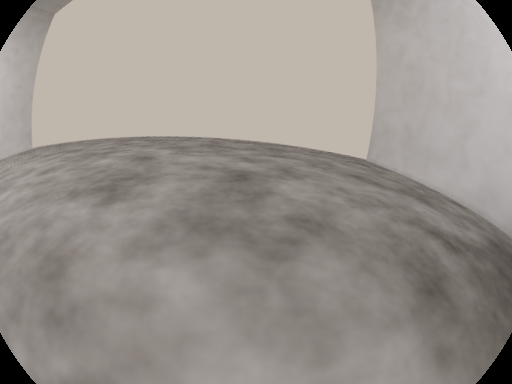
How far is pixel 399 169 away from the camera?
6.078ft

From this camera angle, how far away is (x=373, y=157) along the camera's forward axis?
243.4 cm

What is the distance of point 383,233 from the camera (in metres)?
0.37

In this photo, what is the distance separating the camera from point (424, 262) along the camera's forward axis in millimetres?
247

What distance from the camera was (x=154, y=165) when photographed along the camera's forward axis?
74.9 centimetres

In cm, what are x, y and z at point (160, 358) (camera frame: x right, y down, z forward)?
(-9.3, 16.1, 9.7)

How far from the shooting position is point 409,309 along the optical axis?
0.496 feet

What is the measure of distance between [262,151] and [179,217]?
1.29 metres

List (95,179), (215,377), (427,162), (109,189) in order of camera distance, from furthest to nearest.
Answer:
(427,162) → (95,179) → (109,189) → (215,377)

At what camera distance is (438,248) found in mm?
289

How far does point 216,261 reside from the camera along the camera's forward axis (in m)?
0.25

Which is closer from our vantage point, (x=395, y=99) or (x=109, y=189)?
(x=109, y=189)

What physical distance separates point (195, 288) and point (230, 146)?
5.259ft

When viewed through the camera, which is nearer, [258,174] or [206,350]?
[206,350]

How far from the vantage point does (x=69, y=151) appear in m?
1.11

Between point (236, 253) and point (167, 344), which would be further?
point (236, 253)

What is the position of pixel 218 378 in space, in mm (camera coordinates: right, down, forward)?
(-34, 170, 93)

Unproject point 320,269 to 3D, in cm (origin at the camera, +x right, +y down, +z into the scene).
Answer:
(10.5, 12.6, 25.4)

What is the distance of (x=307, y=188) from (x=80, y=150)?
2.13 meters

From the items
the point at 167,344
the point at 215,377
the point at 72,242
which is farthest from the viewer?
the point at 72,242

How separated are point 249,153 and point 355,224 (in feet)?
3.48

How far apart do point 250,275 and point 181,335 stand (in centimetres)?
12.9
